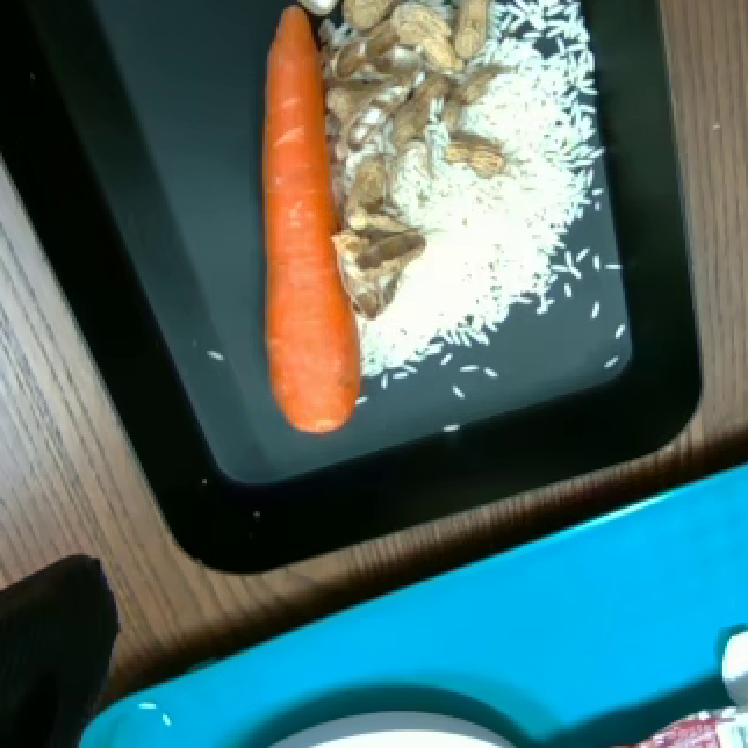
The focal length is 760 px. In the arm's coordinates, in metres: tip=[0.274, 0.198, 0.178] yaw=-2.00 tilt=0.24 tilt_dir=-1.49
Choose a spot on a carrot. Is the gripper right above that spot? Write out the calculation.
Carrot: pixel (310, 314)
Where the gripper would land: (369, 278)
Gap right in the picture ≈ -0.020 m
Gap up in the picture ≈ -0.012 m
Picture right, in the arm's axes = (cos(yaw), sin(yaw)) = (cos(-2.00), sin(-2.00)) = (-0.416, -0.909)
Picture up, in the arm's axes = (-sin(yaw), cos(yaw)) = (0.909, -0.416)
Move = gap right · picture right + gap up · picture up = -0.020 · (-0.416, -0.909) + (-0.012) · (0.909, -0.416) = (-0.003, 0.023) m
Goal = tip + move = (0.274, 0.198) + (-0.003, 0.023) = (0.271, 0.221) m
Length of the move = √((-0.003)² + 0.023²) = 0.023 m
Lined up (within 0.02 m)? 0.023 ≥ 0.02, so no
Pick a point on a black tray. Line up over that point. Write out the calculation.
Black tray: pixel (124, 119)
Where the gripper would land: (369, 278)
Gap right in the picture ≈ -0.073 m
Gap up in the picture ≈ 0.047 m
Picture right, in the arm's axes = (cos(yaw), sin(yaw)) = (cos(-2.00), sin(-2.00)) = (-0.416, -0.909)
Picture up, in the arm's axes = (-sin(yaw), cos(yaw)) = (0.909, -0.416)
Move = gap right · picture right + gap up · picture up = -0.073 · (-0.416, -0.909) + 0.047 · (0.909, -0.416) = (0.073, 0.047) m
Goal = tip + move = (0.274, 0.198) + (0.073, 0.047) = (0.347, 0.245) m
Length of the move = √(0.073² + 0.047²) = 0.087 m
Lined up before the move (within 0.02 m)? 0.087 ≥ 0.02, so no
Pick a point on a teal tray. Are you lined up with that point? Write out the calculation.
Teal tray: pixel (551, 644)
Where the gripper would land: (369, 278)
Gap right in the picture ≈ 0.078 m
Gap up in the picture ≈ -0.187 m
Picture right, in the arm's axes = (cos(yaw), sin(yaw)) = (cos(-2.00), sin(-2.00)) = (-0.416, -0.909)
Picture up, in the arm's axes = (-sin(yaw), cos(yaw)) = (0.909, -0.416)
Move = gap right · picture right + gap up · picture up = 0.078 · (-0.416, -0.909) + (-0.187) · (0.909, -0.416) = (-0.202, 0.007) m
Goal = tip + move = (0.274, 0.198) + (-0.202, 0.007) = (0.072, 0.205) m
Length of the move = √((-0.202)² + 0.007²) = 0.202 m
Lined up (within 0.02 m)? 0.202 ≥ 0.02, so no
